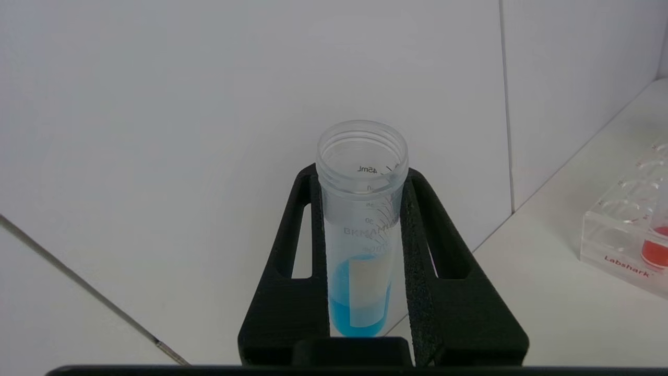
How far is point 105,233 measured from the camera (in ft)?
0.64

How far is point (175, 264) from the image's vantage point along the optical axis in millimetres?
226

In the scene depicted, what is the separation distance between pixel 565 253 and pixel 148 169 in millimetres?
442

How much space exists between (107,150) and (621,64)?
65.4 centimetres

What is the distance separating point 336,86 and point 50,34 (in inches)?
6.43

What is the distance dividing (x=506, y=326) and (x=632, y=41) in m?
0.64

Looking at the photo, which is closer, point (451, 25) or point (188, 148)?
point (188, 148)

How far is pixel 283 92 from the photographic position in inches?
8.91

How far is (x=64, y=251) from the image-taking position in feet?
0.61

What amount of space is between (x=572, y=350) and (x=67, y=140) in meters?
0.44

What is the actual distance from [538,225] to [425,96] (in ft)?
0.87

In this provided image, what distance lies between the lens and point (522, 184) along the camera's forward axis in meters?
0.45

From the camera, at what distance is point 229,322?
26.7 cm

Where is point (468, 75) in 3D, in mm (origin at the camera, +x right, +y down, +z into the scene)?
(132, -105, 322)

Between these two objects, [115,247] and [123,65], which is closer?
[123,65]

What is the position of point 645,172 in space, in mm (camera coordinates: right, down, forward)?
(333, -14, 352)

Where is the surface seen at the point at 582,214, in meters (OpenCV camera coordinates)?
(0.321, 0.037, 0.425)

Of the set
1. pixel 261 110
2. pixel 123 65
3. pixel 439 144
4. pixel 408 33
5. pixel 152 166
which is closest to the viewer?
pixel 123 65

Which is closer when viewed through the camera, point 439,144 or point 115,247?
point 115,247

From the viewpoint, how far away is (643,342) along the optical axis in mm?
312

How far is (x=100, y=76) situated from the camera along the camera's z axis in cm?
16.9

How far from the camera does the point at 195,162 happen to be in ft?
0.69

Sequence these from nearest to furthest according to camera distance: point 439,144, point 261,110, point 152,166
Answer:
1. point 152,166
2. point 261,110
3. point 439,144
